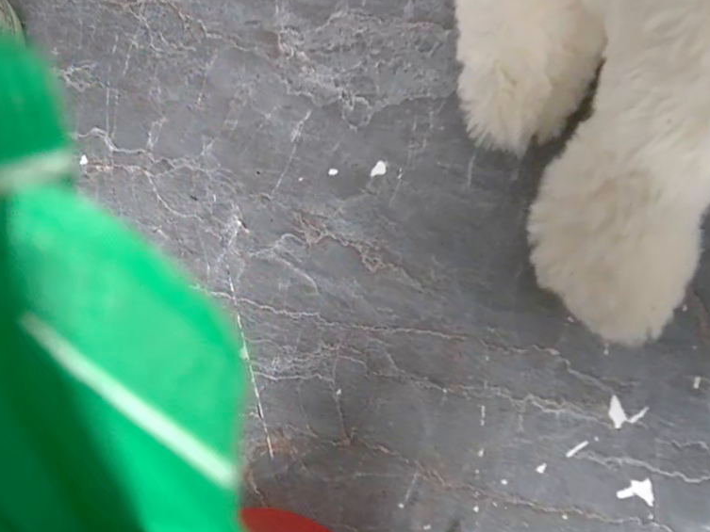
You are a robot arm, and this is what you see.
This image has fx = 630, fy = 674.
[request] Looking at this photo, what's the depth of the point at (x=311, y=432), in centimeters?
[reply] ~21.7 centimeters
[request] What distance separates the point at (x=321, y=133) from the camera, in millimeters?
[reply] ~234 millimeters
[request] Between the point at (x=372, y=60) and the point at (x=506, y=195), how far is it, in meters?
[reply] ~0.066 meters
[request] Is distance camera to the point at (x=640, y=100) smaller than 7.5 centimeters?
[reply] no
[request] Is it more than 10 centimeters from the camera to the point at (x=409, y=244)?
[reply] yes
